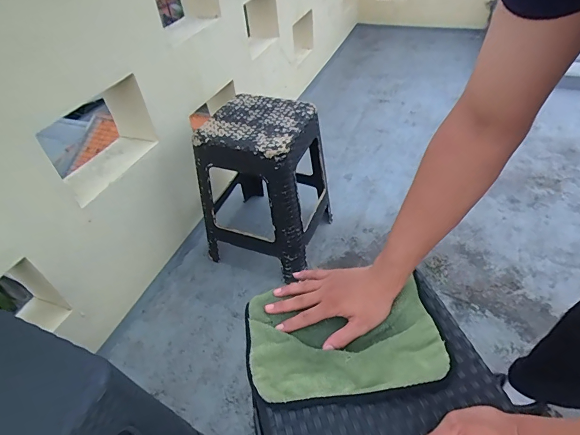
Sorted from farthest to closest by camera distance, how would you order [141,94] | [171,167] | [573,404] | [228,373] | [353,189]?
[353,189] → [141,94] → [171,167] → [228,373] → [573,404]

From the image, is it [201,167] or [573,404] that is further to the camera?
[201,167]

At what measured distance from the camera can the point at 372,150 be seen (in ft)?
5.577

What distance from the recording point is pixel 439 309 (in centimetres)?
51.9

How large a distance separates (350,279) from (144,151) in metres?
0.728

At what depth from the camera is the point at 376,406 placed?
43.4 cm

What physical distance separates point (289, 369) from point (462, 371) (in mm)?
216

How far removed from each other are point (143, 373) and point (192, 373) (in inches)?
5.10

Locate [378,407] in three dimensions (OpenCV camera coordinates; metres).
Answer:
(0.104, 0.223, 0.433)

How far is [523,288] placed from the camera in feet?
3.626

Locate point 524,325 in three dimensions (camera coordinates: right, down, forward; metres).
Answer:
(0.650, 0.299, 1.022)

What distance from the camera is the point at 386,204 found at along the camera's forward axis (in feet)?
4.602

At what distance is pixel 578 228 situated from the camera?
125.4cm

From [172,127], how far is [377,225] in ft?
2.903

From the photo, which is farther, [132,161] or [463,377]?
[132,161]

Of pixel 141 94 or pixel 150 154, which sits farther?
pixel 141 94

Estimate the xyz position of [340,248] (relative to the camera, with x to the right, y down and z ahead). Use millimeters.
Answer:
(172, 105, 1260)

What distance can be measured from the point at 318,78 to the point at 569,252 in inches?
65.31

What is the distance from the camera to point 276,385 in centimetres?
44.1

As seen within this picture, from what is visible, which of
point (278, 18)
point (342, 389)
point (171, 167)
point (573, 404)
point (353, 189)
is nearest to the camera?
point (342, 389)

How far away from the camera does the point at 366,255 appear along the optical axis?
1247 mm

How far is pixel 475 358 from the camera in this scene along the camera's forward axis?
470mm

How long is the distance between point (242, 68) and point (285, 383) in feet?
4.493
